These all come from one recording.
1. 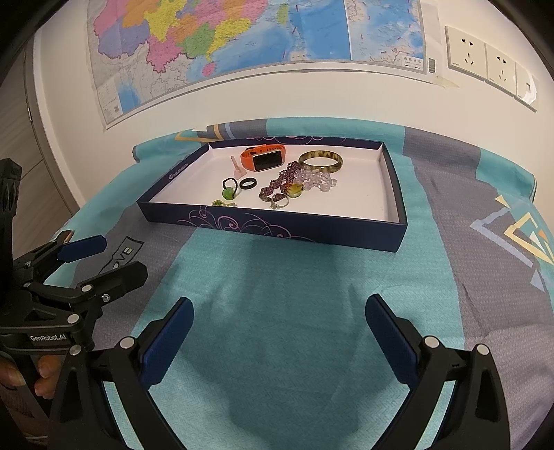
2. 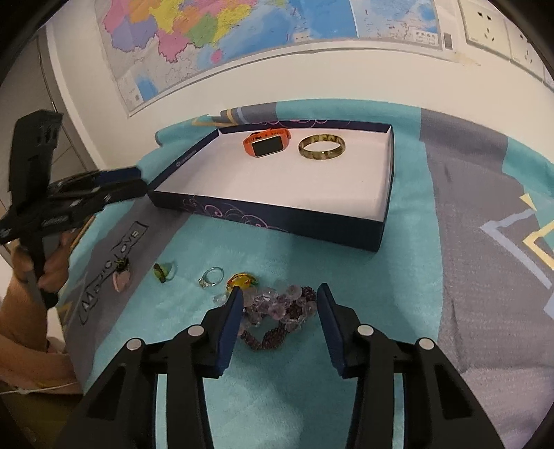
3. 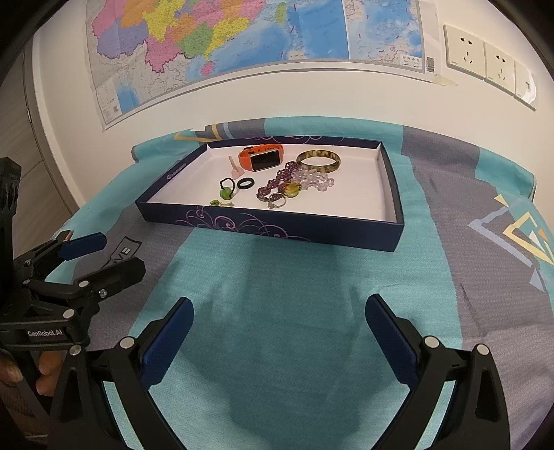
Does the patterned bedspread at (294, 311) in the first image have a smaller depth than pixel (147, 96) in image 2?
Yes
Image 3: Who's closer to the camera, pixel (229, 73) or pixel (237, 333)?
pixel (237, 333)
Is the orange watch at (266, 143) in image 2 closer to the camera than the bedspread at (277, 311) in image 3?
No
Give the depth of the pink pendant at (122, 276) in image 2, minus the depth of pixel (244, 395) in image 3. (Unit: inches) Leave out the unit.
3.6
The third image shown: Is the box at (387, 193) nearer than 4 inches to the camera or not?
No
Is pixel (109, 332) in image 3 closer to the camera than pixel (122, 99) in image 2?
Yes
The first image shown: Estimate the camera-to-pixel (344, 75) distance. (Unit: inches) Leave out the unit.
10.6
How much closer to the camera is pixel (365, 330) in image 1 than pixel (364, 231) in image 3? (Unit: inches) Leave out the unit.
1.3
